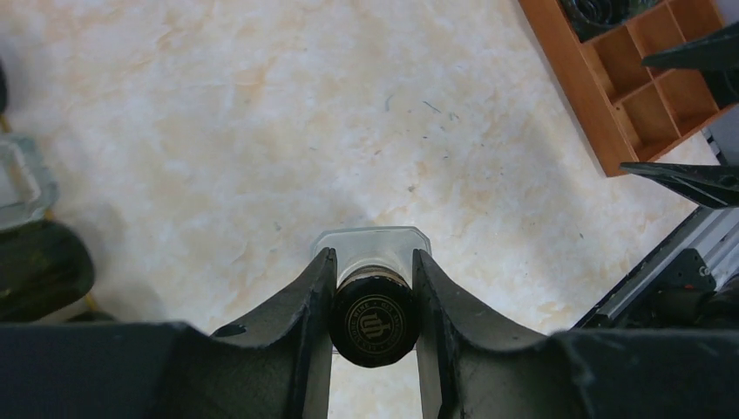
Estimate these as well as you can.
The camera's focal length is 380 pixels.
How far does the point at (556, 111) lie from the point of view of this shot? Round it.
It's roughly 50 cm from the lens.
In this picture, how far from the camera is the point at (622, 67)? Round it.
It's roughly 50 cm from the lens.
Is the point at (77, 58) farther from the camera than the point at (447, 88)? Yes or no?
No
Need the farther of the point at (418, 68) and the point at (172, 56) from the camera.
My answer is the point at (418, 68).
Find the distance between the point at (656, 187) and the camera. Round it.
It's about 54 cm away.
